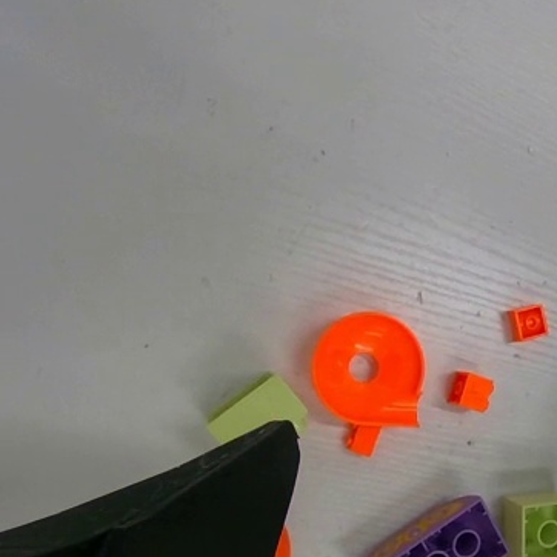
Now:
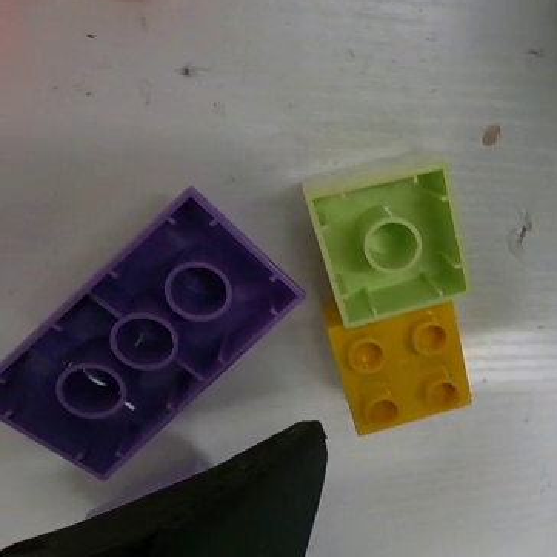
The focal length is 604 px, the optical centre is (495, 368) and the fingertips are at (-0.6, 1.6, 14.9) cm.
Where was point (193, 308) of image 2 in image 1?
[461, 552]
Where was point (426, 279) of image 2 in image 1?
out of view
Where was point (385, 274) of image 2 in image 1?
[543, 547]
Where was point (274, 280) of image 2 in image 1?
[499, 543]
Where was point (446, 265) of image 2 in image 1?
out of view
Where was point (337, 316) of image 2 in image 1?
out of view
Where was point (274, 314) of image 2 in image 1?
out of view
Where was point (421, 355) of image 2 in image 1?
out of view
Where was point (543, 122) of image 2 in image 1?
out of view
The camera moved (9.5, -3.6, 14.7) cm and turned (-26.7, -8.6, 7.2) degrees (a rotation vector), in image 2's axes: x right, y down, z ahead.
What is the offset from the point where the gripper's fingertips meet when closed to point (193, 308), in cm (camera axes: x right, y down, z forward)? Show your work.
Match in image 1: (461, 552)
Lens distortion: small
With the camera's turn undone = (461, 552) rotated by (26.7, 8.6, -7.2) degrees = (558, 261)
Parallax in x = 558 - 193 = 365 px
Pixels from centre = 558 - 495 = 63 px
Depth = (focal length × move right - pixels from centre × move ahead) / parallax = (604 × 9.5 - 63 × 14.7) / 365 = (5738 - 926.1) / 365 = 4811.9 / 365 = 13.2 cm
Right of the camera = (x - centre x) × depth / focal length = (193 - 495) × 13.2 / 604 = -6.6 cm
Down from the camera = (y - centre y) × depth / focal length = (308 - 368) × 13.2 / 604 = -1.3 cm
Offset = (right, down, depth) - fingertips = (-6.6, -1.3, 13.2) - (-0.6, 1.6, 14.9) = (-6.0, -2.9, -1.7) cm
Between the fingers? no
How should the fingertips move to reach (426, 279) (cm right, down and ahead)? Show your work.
Match in image 1: out of view, so can't triangulate
Estimated depth ≈ 14.5 cm
Right of the camera = (x - centre x) × depth / focal length = (426 - 495) × 14.5 / 604 = -1.7 cm
Down from the camera = (y - centre y) × depth / focal length = (279 - 368) × 14.5 / 604 = -2.1 cm
Offset = (right, down, depth) - fingertips = (-1.7, -2.1, 14.5) - (-0.6, 1.6, 14.9) = (-1.1, -3.7, -0.4) cm
Between the fingers? no
